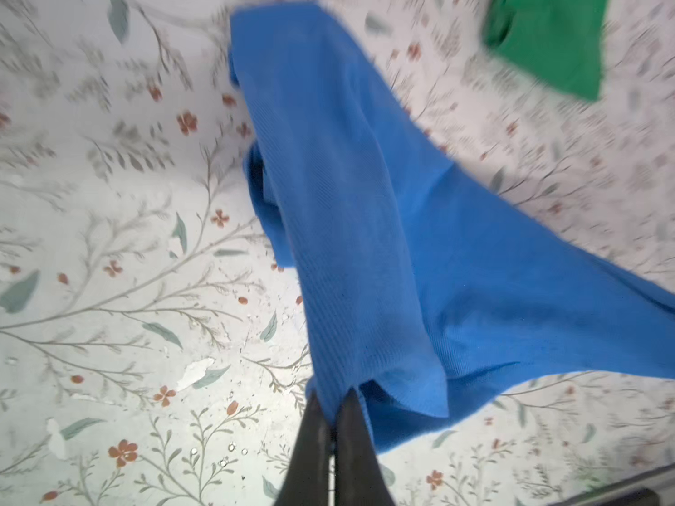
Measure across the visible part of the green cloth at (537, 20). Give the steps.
Physical size ≈ 13.2 cm
Opposite edges: (488, 13), (601, 30)
Size in the image = sqrt((601 - 488)^2 + (30 - 13)^2) = 114 px
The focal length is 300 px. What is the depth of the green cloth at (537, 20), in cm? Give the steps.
Distance from the camera = focal length * physical size / size in the image = 300 * 13.2 / 114 = 34.7 cm
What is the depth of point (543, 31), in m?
0.315
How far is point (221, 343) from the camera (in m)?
0.255
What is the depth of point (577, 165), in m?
0.376
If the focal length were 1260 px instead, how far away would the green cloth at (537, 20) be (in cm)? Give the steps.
Distance from the camera = focal length * physical size / size in the image = 1260 * 13.2 / 114 = 145.9 cm
